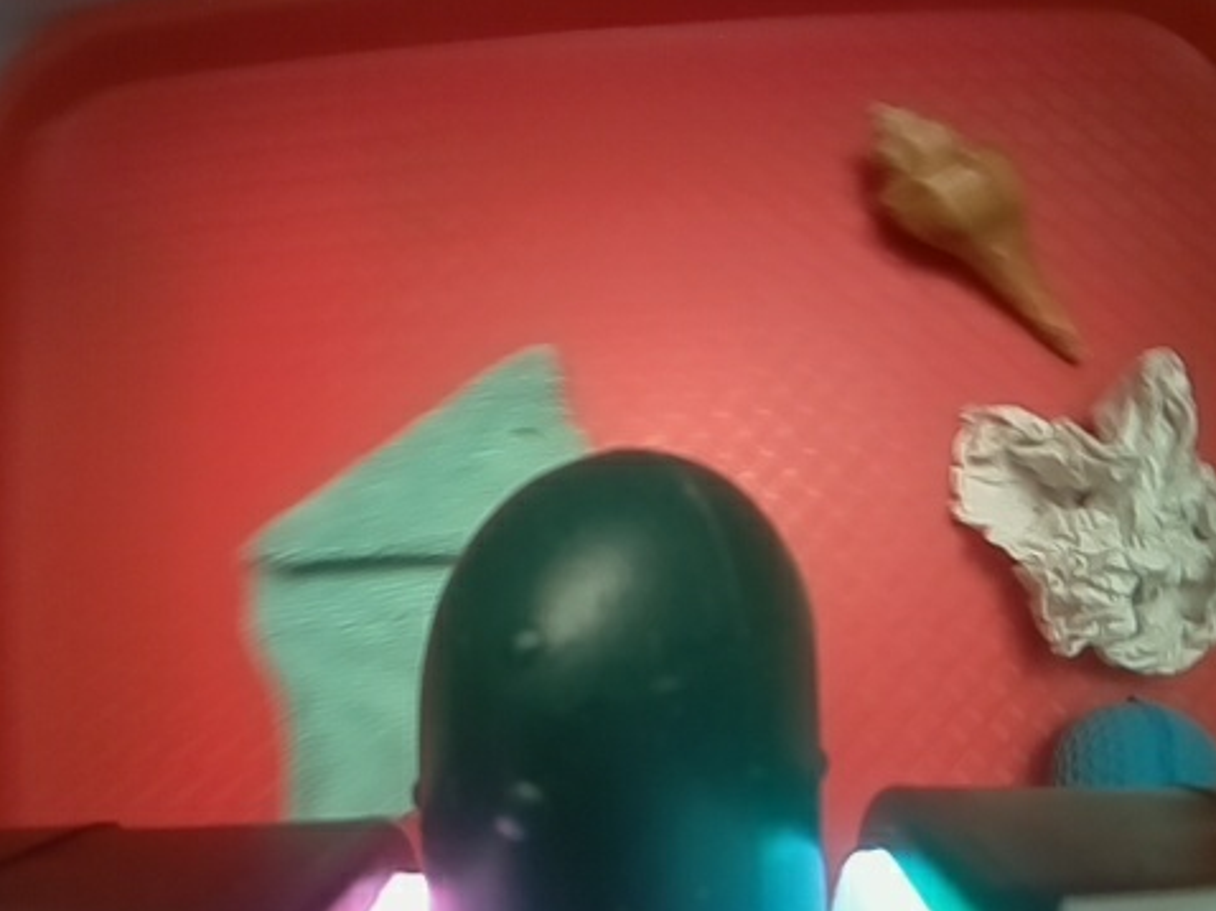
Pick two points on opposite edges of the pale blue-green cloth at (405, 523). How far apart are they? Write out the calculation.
Physical span ~ 10.7 cm
Opposite edges: (290, 761), (476, 379)
Span in the image = sqrt((476 - 290)**2 + (761 - 379)**2) = 425 px
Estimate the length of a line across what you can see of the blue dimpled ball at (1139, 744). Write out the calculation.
Physical span ~ 3.4 cm
Opposite edges: (1059, 744), (1214, 744)
Span in the image = 1214 - 1059 = 155 px
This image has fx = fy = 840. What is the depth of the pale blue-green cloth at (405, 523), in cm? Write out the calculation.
Distance = focal length * physical span / span in the image = 840 * 10.7 / 425 = 21.1 cm
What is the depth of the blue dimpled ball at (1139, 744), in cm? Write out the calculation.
Distance = focal length * physical span / span in the image = 840 * 3.4 / 155 = 18.4 cm
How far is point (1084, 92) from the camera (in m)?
0.215
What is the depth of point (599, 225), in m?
0.218
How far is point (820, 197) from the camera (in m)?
0.217
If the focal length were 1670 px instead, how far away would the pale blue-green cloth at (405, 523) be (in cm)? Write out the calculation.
Distance = focal length * physical span / span in the image = 1670 * 10.7 / 425 = 42.0 cm
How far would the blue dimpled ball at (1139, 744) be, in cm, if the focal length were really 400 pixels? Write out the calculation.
Distance = focal length * physical span / span in the image = 400 * 3.4 / 155 = 8.8 cm
